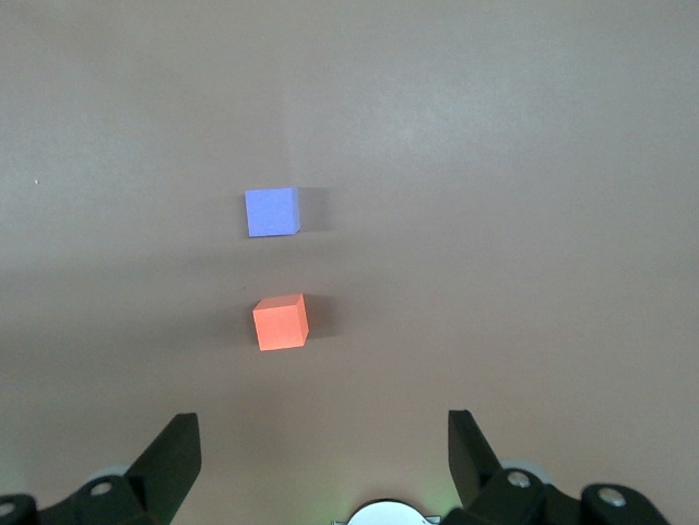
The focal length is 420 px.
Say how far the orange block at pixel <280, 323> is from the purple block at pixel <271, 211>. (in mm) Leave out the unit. 152
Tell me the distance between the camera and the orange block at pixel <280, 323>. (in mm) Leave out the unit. 579
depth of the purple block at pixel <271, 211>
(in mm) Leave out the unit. 550
